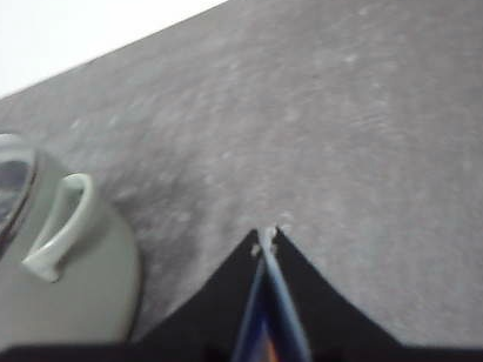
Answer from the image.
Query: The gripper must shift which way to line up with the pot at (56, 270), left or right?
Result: left
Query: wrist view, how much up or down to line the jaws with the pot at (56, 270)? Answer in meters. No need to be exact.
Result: 0.12 down
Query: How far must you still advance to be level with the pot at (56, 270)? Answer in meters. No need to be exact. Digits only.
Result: 0.16
